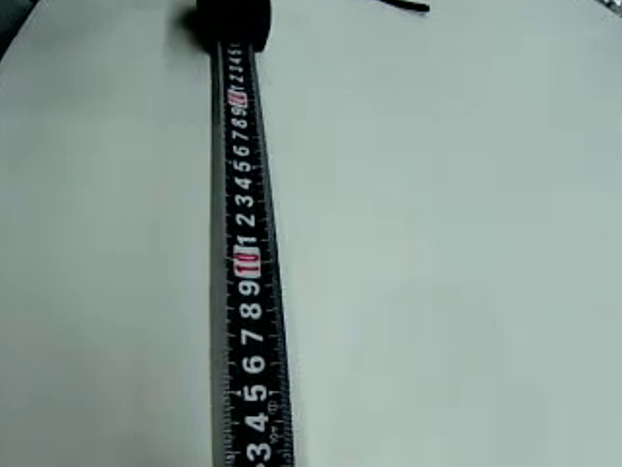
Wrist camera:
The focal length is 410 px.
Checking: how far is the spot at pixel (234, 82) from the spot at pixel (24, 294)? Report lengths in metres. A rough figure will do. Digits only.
0.15

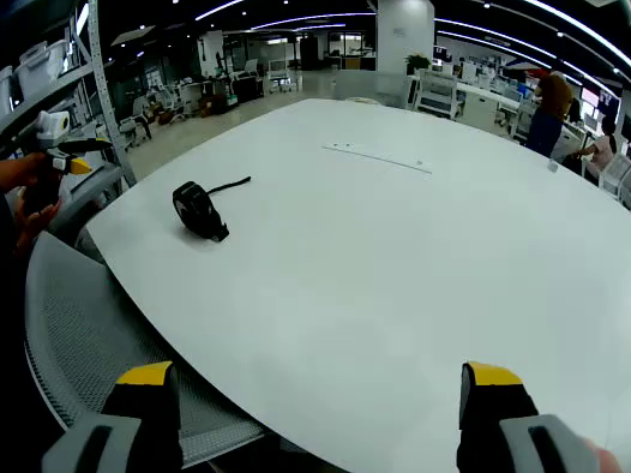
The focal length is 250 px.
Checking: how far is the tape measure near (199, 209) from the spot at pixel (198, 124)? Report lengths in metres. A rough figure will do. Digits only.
4.32

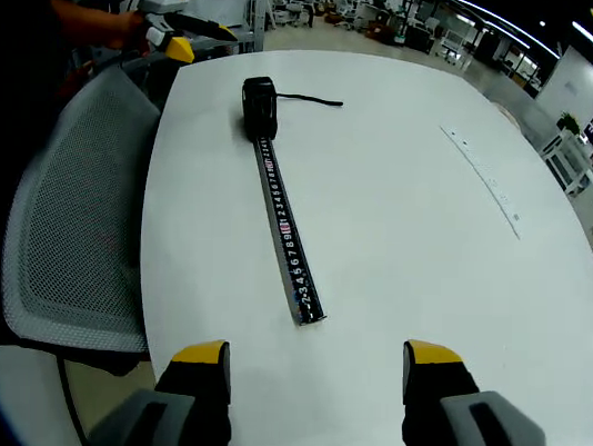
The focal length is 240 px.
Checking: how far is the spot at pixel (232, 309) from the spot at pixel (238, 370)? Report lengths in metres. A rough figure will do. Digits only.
0.06

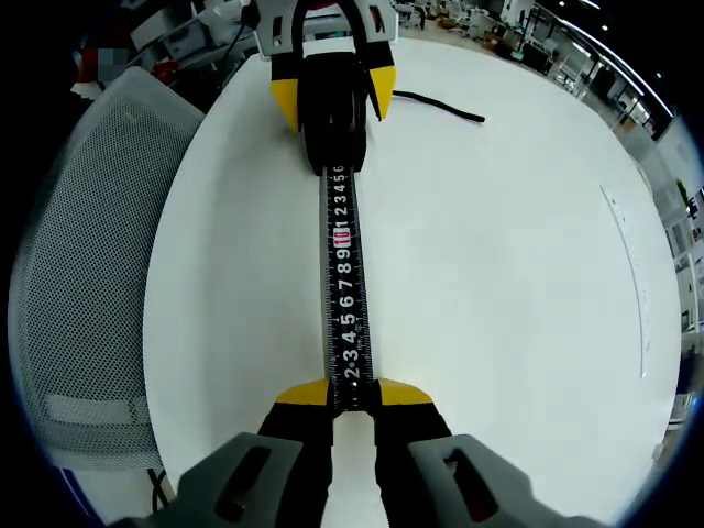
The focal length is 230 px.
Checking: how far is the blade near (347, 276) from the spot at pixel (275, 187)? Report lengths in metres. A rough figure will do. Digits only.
0.10

